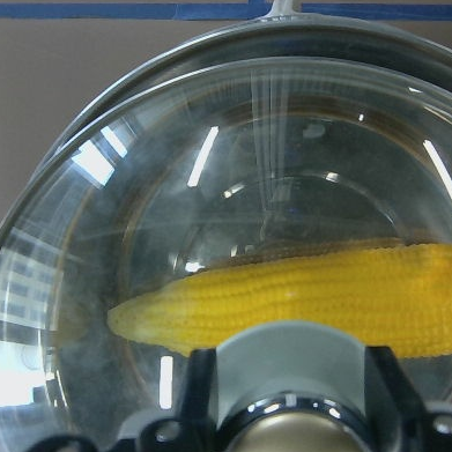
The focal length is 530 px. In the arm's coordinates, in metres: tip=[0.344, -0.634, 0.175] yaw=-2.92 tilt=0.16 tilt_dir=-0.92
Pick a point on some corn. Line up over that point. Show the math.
Corn: pixel (421, 301)
Going straight down, the gripper lands at: (290, 377)
Error right in the picture ~ 0.057 m
Error up in the picture ~ 0.010 m
Picture right, in the arm's axes = (cos(yaw), sin(yaw)) = (cos(-2.92), sin(-2.92)) = (-0.976, -0.220)
Picture up, in the arm's axes = (-sin(yaw), cos(yaw)) = (0.220, -0.976)
Move = error right * picture right + error up * picture up = 0.057 * (-0.976, -0.220) + 0.010 * (0.220, -0.976) = (-0.053, -0.022) m
Target = tip + move = (0.344, -0.634) + (-0.053, -0.022) = (0.291, -0.656) m
Distance to move = sqrt((-0.053)**2 + (-0.022)**2) = 0.057 m
Lined up before the move (within 0.02 m)? 0.057 >= 0.02, so no
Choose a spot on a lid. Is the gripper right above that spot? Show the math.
Lid: pixel (245, 162)
Going straight down, the gripper lands at: (290, 377)
Error right in the picture ~ -0.020 m
Error up in the picture ~ 0.073 m
Picture right, in the arm's axes = (cos(yaw), sin(yaw)) = (cos(-2.92), sin(-2.92)) = (-0.976, -0.220)
Picture up, in the arm's axes = (-sin(yaw), cos(yaw)) = (0.220, -0.976)
Move = error right * picture right + error up * picture up = -0.020 * (-0.976, -0.220) + 0.073 * (0.220, -0.976) = (0.036, -0.067) m
Target = tip + move = (0.344, -0.634) + (0.036, -0.067) = (0.380, -0.701) m
Distance to move = sqrt(0.036**2 + (-0.067)**2) = 0.076 m
Lined up (within 0.02 m)? 0.076 >= 0.02, so no
